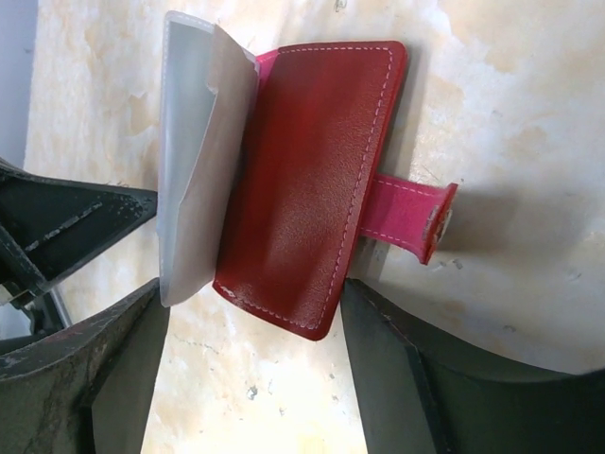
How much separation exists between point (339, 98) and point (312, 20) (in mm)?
45

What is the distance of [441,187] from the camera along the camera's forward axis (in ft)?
0.430

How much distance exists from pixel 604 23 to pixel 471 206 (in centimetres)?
5.3

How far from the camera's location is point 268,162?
0.163m

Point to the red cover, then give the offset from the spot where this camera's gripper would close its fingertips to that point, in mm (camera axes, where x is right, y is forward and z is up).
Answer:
(311, 181), offset (20, 2, 38)

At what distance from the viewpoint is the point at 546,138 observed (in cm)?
11.2

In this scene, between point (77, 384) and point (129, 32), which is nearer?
point (77, 384)

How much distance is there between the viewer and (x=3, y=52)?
48.4 centimetres

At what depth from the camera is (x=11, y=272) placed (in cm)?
20.1

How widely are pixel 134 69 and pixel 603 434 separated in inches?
12.23

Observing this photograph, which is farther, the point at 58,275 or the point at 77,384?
the point at 58,275

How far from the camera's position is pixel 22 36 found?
0.488 m

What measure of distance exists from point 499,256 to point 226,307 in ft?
0.450

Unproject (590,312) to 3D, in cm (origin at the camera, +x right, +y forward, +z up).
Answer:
(7.1, 10.6, -2.1)

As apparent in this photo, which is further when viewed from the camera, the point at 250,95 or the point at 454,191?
the point at 250,95

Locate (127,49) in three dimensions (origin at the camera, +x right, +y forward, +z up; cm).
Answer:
(-12.8, 28.8, 13.0)

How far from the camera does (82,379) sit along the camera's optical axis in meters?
0.074

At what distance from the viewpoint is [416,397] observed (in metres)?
0.081
